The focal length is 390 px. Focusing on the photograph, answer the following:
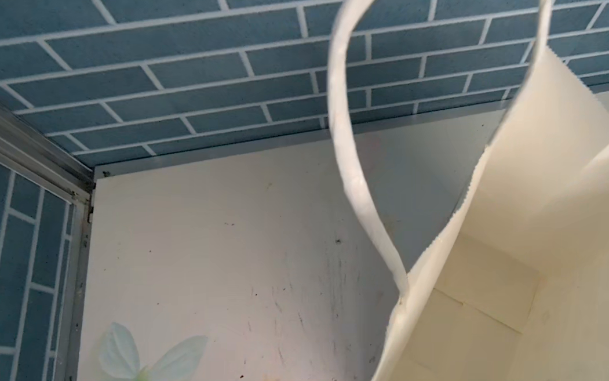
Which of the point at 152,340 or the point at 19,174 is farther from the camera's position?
the point at 19,174

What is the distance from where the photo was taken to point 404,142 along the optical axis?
0.48 m

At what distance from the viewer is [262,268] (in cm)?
45.8

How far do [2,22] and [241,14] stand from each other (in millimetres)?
182

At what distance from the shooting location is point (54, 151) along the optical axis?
0.52 meters

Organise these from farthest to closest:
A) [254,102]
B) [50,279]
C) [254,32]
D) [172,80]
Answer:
[50,279] > [254,102] > [172,80] > [254,32]

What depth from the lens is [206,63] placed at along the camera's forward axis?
41.9 centimetres

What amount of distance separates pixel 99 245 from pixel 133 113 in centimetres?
14.8

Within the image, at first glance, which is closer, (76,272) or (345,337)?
(345,337)

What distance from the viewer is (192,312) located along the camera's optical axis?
17.89 inches

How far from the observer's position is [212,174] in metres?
0.52

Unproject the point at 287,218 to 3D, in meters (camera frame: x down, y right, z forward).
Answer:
(0.032, -0.016, 0.476)

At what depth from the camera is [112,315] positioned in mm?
471

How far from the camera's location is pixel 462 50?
41.8 centimetres

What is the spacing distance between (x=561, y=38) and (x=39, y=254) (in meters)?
0.65

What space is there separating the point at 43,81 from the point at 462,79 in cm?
44.3

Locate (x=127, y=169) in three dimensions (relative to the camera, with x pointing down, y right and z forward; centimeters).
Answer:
(-2.7, -21.8, 55.3)

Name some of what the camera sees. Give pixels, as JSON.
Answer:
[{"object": "empty bag", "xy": [590, 255]}]
